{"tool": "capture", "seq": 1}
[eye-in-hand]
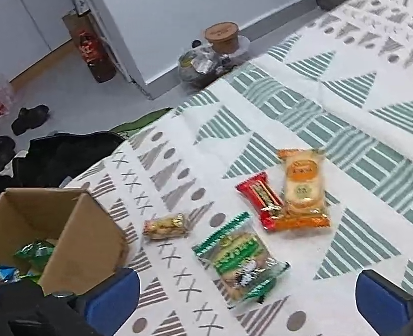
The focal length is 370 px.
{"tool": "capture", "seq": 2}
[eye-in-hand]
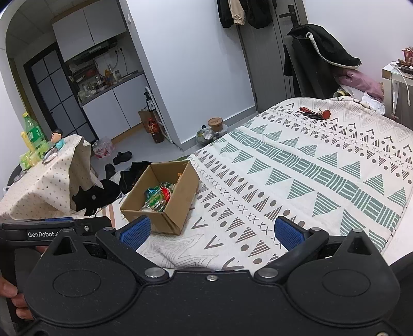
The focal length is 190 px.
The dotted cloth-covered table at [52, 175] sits 47.7 centimetres from the camera.
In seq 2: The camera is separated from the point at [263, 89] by 172.8 centimetres.
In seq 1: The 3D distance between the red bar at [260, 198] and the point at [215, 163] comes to 9.5 centimetres.
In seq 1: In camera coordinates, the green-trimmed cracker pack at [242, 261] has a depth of 30.8 centimetres.
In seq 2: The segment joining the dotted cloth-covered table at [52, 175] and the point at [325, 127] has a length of 98.6 centimetres.
